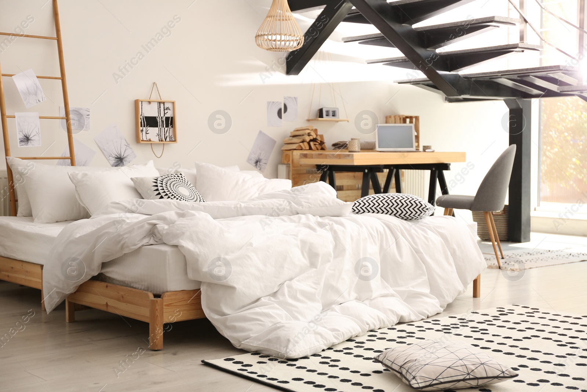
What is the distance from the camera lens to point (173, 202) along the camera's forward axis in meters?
3.00

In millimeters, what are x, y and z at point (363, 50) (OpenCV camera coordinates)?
(706, -1479, 6230)

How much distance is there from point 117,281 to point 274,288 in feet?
2.51

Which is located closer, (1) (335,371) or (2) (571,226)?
(1) (335,371)

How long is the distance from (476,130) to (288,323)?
5252mm

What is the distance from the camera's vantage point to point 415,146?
5801 mm

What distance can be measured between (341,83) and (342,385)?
439 centimetres

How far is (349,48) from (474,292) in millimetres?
3233

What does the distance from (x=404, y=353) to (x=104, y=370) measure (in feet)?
3.66

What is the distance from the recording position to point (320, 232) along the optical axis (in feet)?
9.61

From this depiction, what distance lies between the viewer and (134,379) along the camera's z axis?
2186mm

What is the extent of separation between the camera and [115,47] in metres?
4.64

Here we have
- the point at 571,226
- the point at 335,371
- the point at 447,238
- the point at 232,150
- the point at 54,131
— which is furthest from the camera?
the point at 571,226

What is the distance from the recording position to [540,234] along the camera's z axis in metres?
6.73

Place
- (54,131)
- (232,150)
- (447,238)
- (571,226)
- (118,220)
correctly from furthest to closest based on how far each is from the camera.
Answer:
(571,226), (232,150), (54,131), (447,238), (118,220)

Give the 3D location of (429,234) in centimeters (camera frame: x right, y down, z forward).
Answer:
(74, 21, 335)

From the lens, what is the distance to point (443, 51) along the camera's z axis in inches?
197

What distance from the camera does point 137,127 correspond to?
4789mm

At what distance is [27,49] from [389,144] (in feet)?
10.5

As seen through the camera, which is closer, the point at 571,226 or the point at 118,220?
the point at 118,220

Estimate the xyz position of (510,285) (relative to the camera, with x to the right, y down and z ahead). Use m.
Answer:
(1.43, 0.59, 4.04)

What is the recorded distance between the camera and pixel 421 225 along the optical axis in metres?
3.40

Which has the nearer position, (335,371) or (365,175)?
(335,371)
